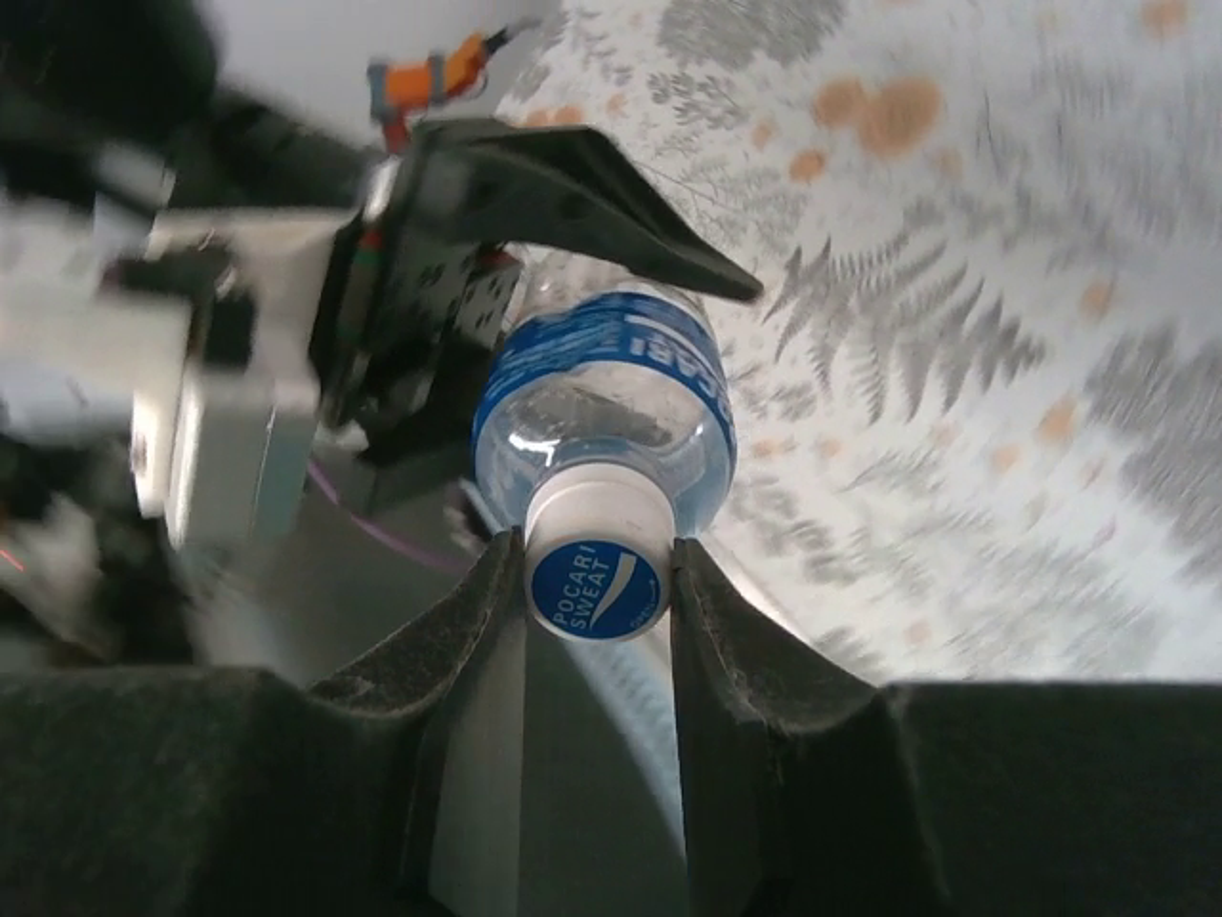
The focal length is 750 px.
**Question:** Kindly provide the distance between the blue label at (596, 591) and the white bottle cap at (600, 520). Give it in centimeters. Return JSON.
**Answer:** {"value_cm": 1.4}

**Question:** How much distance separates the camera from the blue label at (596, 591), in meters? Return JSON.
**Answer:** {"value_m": 0.138}

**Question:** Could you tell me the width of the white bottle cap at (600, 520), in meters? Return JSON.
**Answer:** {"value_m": 0.026}

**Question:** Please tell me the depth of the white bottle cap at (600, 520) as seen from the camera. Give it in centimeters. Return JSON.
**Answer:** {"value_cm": 13.5}

